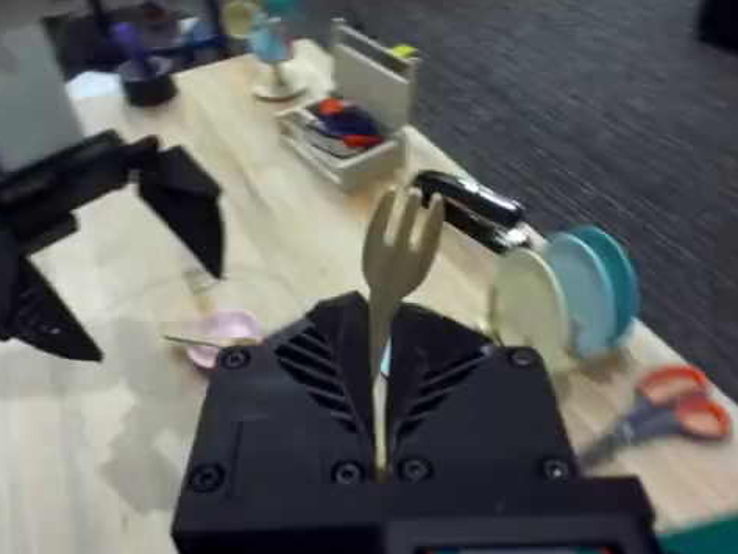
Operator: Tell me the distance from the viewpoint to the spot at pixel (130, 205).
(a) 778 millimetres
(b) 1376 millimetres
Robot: (a)
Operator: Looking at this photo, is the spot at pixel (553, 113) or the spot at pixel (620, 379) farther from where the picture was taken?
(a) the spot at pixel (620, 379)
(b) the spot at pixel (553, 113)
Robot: (b)
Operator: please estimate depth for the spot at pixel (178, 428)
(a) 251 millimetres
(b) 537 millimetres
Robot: (b)
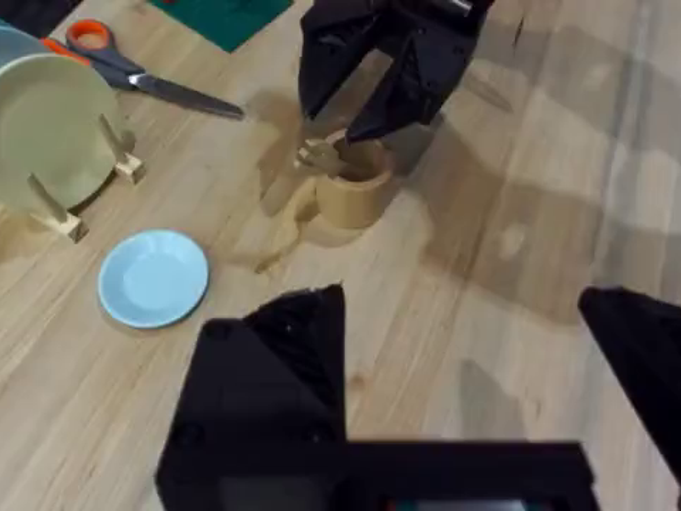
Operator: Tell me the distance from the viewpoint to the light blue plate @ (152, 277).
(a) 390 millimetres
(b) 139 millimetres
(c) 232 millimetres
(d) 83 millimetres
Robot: (a)
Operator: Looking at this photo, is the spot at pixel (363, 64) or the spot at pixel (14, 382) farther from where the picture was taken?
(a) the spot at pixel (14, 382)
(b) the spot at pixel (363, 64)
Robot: (b)
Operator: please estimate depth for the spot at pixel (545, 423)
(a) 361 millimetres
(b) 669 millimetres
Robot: (a)
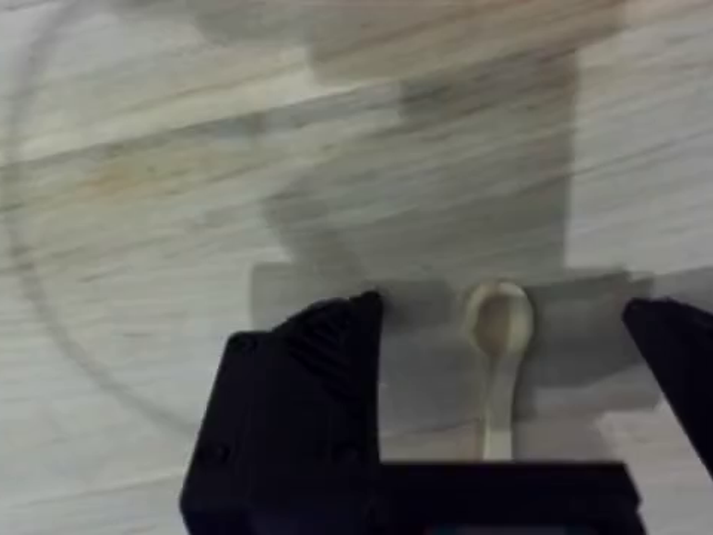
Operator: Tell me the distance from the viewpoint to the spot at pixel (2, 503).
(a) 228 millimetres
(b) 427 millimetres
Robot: (a)
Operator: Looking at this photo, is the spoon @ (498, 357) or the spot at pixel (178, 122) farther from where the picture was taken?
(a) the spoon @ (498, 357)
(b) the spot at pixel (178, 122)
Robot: (a)
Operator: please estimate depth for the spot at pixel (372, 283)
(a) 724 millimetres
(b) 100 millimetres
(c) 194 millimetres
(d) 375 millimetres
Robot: (c)
